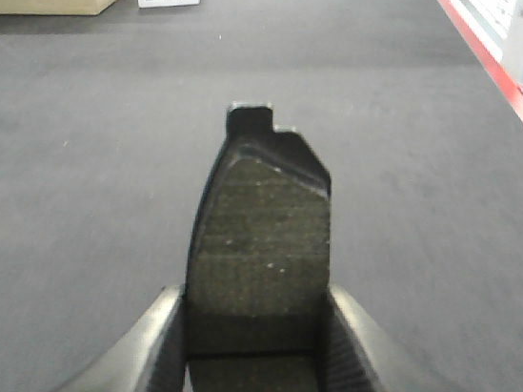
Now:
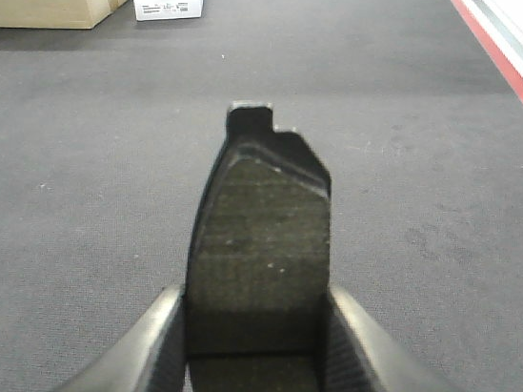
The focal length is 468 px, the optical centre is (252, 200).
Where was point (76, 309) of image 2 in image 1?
[103, 233]
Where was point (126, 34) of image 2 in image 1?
[130, 19]
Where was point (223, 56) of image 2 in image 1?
[220, 37]
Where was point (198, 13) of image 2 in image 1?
[197, 0]
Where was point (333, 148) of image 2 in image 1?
[320, 111]
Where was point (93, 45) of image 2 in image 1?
[101, 28]
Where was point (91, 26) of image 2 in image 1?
[97, 12]
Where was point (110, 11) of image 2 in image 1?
out of view
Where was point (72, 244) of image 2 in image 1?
[96, 187]
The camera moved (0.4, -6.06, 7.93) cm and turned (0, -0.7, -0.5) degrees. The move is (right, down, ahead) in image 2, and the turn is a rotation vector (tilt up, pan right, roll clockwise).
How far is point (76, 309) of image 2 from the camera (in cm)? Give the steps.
In image 1: (103, 233)
Lens distortion: small
Without the rotation = (103, 233) rotated by (0, 0.7, 0.5) degrees = (109, 232)
Shift in y = 232 - 309 = -77 px
Pixels from centre = 232 - 200 = 32 px
Depth = (focal length × move down - pixels from centre × move ahead) / shift = (468 × (-6.06) - 32 × 7.93) / (-77) = (-2836.08 - 253.76) / (-77) = -3089.84 / (-77) = 40.1 cm
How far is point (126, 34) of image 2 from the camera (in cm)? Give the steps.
In image 1: (130, 19)
Lens distortion: small
Without the rotation = (130, 19) rotated by (0, 0.7, 0.5) degrees = (138, 19)
Shift in y = 19 - 34 = -15 px
Pixels from centre = 19 - 200 = -181 px
Depth = (focal length × move down - pixels from centre × move ahead) / shift = (468 × (-6.06) - (-181) × 7.93) / (-15) = (-2836.08 - (-1435.33)) / (-15) = -1400.75 / (-15) = 93.4 cm
